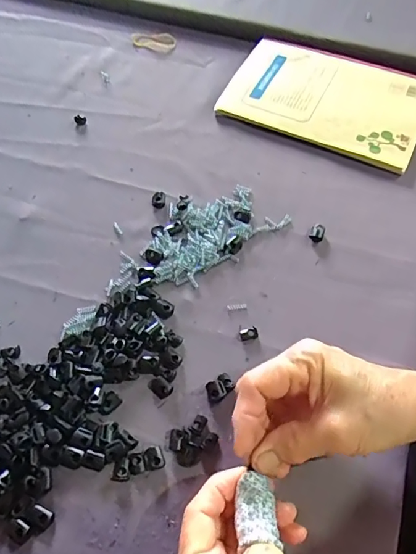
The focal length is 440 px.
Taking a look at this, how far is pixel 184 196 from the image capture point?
0.425m

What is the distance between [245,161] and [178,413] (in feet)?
0.855

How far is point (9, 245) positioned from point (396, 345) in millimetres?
336

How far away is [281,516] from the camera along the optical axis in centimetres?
25.6

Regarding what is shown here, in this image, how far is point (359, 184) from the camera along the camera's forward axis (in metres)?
0.439

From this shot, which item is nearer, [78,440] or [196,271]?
[78,440]

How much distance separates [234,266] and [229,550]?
21.2 centimetres

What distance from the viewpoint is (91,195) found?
1.420 ft

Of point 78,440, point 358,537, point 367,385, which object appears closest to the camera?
point 367,385

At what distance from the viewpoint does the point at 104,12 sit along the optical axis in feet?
1.938

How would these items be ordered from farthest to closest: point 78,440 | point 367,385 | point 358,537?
point 78,440, point 358,537, point 367,385

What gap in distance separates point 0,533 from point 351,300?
0.299 metres

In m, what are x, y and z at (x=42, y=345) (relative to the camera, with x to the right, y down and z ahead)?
(-0.128, 0.053, 0.345)

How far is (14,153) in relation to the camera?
1.517 ft

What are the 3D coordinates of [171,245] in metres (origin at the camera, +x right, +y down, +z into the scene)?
(-0.032, -0.027, 0.390)

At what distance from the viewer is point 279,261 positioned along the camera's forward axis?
1.269 ft

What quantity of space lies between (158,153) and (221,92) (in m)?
0.116

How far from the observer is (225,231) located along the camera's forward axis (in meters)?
0.400

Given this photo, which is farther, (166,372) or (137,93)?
(137,93)

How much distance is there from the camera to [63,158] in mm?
458

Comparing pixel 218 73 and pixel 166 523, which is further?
pixel 218 73

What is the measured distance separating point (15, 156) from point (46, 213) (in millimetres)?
90

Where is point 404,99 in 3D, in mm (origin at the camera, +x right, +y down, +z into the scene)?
(215, -195, 486)
